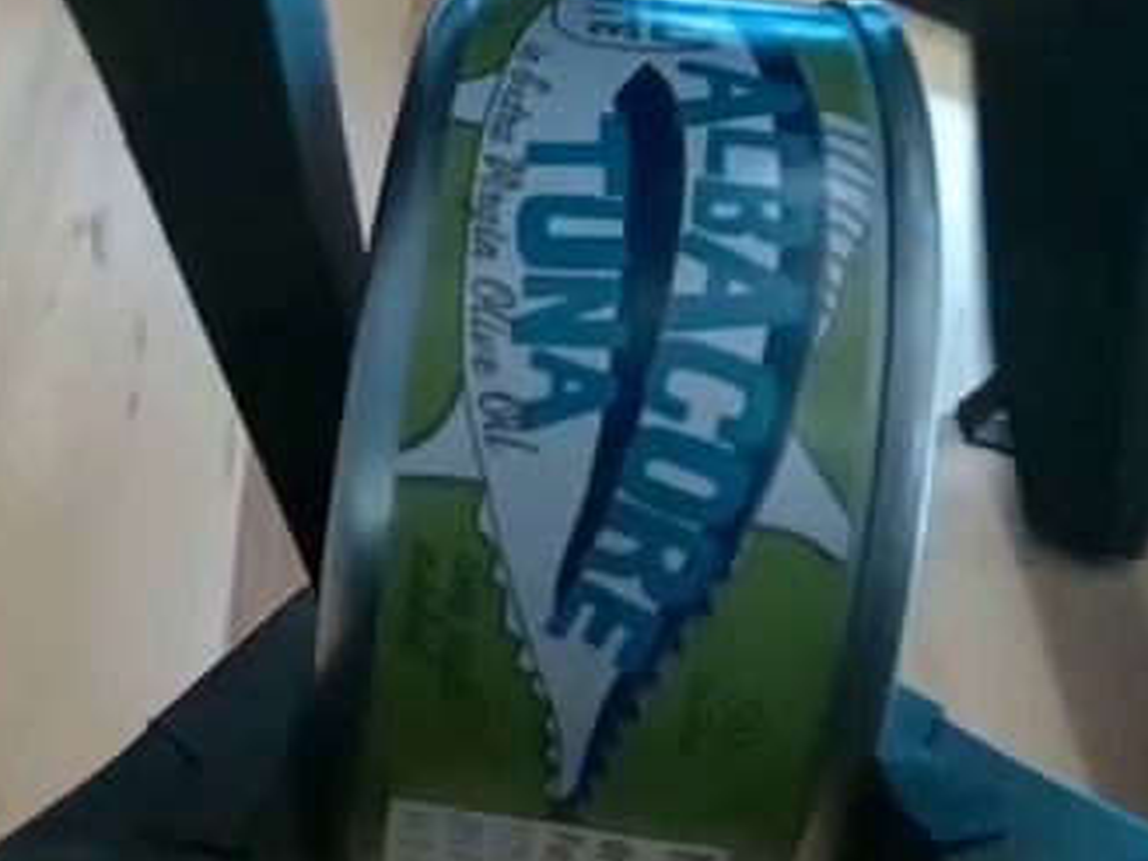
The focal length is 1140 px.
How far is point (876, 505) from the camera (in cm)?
6.4
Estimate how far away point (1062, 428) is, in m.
0.08
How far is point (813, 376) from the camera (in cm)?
6.5
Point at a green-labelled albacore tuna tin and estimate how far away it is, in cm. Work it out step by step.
Pixel: (628, 509)
Edges: (343, 430), (922, 510)
Size in pixels = √((922 − 343)² + (510 − 430)²) = 585 px
True size ≈ 3.4 cm
Depth = focal length × true size ÷ size in pixels = 1140 × 3.4 ÷ 585 = 6.6 cm
